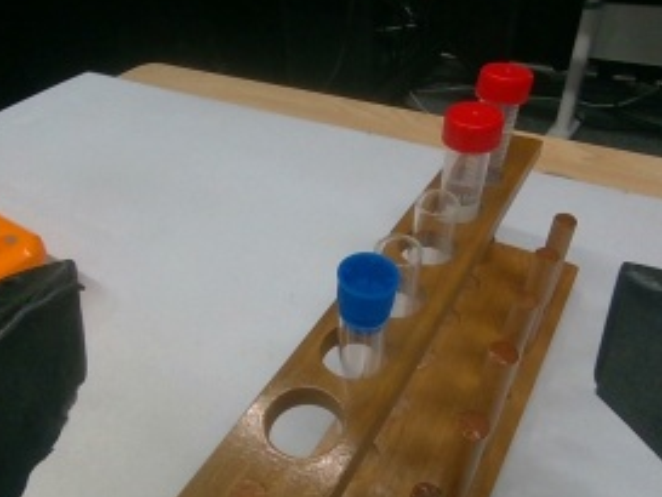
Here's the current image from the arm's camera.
(1) distance camera the point at [105, 265]
No need to be exact.
Solution: approximately 1ft
(2) Pick the nearer of the point at [648, 93] and the wooden rack seen at [306, 427].
Solution: the wooden rack seen at [306, 427]
(3) The point at [571, 444]: more than 0.4ft from the lens or not?
Solution: yes
(4) Which has the larger depth value, the point at [413, 61] or the point at [137, 44]?
Solution: the point at [413, 61]
